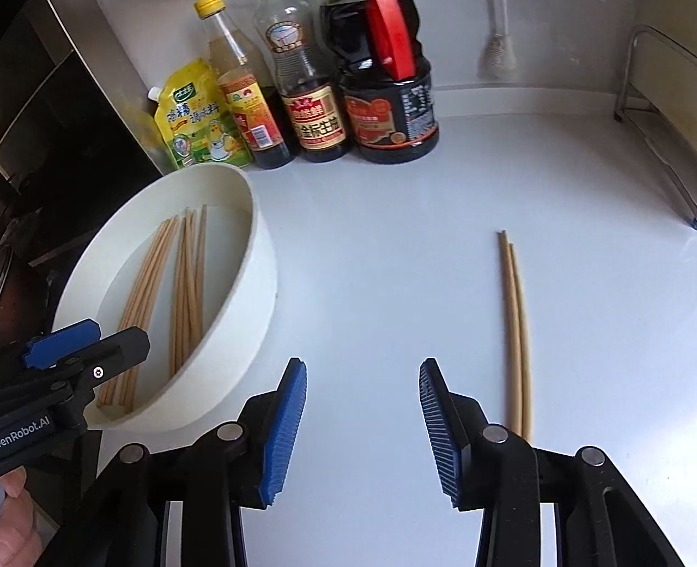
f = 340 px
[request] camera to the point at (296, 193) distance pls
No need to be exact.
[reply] 0.38m
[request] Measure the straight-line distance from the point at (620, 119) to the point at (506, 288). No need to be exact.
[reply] 0.36m
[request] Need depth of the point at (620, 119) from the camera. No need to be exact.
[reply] 0.32m
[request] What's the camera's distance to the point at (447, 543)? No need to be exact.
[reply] 0.16m
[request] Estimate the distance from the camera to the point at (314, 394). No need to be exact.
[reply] 0.24m
